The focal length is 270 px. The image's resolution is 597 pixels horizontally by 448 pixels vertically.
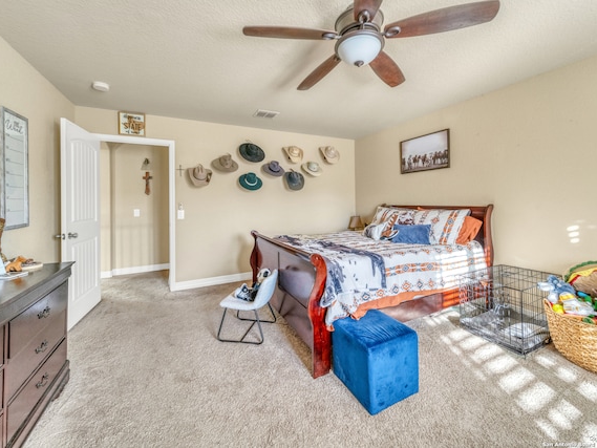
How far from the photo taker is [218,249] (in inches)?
159

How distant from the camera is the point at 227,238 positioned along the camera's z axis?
4.08 meters

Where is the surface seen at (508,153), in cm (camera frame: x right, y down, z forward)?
(220, -74, 280)

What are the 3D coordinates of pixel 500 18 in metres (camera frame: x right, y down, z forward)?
(1.33, -1.35, 1.76)

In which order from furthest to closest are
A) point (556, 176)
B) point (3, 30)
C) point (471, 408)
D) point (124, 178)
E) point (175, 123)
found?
point (124, 178) > point (175, 123) > point (556, 176) > point (3, 30) > point (471, 408)

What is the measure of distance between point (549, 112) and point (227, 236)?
3.98m

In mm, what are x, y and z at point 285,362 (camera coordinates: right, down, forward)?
(-97, 1048, 2009)

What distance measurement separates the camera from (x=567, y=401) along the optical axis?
159 cm

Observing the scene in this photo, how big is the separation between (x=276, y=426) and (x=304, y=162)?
12.5 feet

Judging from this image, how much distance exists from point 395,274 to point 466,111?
2.28m

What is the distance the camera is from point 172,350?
2.19 meters

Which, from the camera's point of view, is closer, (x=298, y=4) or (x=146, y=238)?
(x=298, y=4)

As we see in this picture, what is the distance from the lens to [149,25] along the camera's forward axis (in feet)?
5.94

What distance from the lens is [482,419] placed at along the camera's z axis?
1.47 m

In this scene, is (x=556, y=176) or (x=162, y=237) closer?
(x=556, y=176)

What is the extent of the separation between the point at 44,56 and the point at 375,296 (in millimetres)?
3297

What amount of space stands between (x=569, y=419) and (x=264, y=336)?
201cm

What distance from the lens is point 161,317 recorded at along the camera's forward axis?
2.84 meters

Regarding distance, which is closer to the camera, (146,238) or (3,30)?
(3,30)

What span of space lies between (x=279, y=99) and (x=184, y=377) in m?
2.84

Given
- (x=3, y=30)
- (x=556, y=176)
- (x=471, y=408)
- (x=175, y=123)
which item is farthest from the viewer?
(x=175, y=123)

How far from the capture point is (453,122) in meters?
3.30

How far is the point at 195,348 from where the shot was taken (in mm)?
2216
